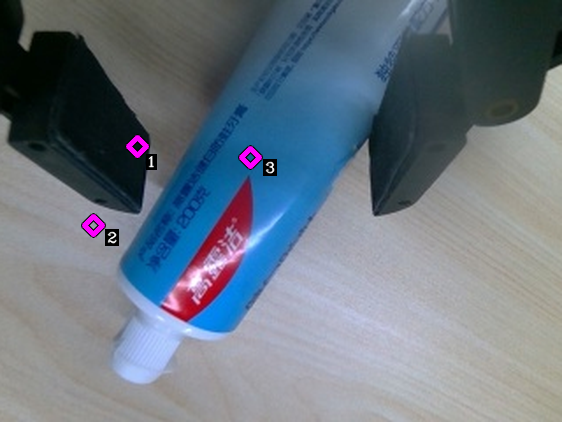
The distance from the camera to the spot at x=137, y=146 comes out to 9 cm.
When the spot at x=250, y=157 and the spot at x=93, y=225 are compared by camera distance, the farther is the spot at x=93, y=225.
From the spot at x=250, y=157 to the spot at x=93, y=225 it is 6 cm.
